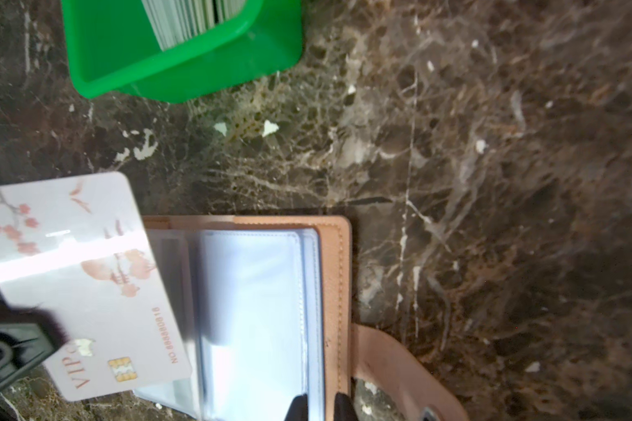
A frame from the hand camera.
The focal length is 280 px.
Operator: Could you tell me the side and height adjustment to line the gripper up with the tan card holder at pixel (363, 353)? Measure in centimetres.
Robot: right: 2.0 cm, then up: 0.4 cm
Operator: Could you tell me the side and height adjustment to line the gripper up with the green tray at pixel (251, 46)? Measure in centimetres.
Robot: left: 2.1 cm, then up: 10.4 cm
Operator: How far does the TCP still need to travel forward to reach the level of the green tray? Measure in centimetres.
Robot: 5.1 cm
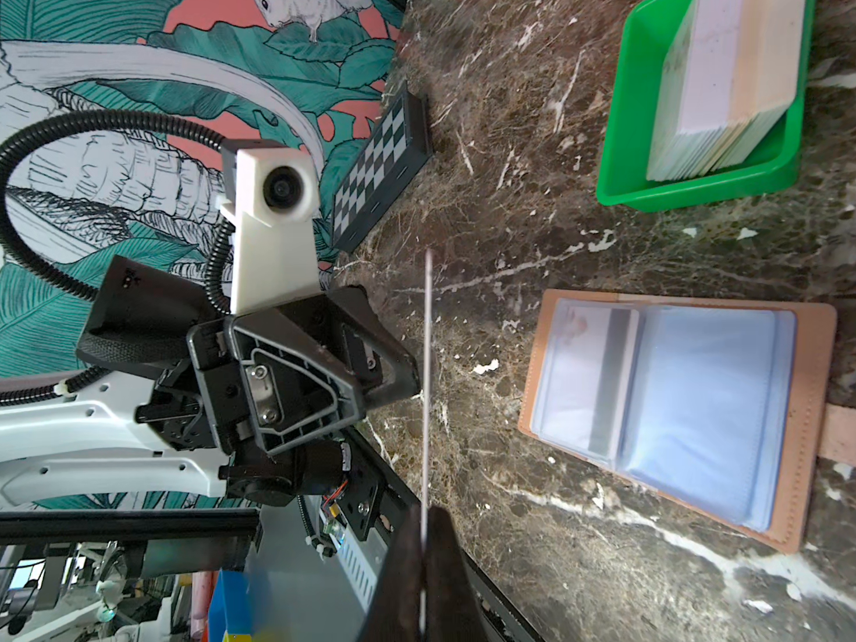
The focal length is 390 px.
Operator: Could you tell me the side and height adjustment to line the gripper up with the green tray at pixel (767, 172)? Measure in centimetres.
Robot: right: 16.0 cm, then up: 5.9 cm
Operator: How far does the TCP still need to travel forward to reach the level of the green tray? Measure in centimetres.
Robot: 12.1 cm
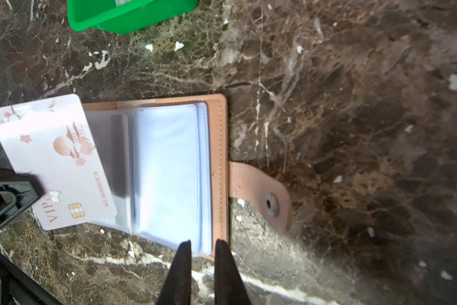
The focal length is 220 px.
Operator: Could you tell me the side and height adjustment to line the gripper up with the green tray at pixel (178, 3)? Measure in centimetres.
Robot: left: 1.2 cm, then up: 9.3 cm
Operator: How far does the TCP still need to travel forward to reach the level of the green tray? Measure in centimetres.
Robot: 9.5 cm
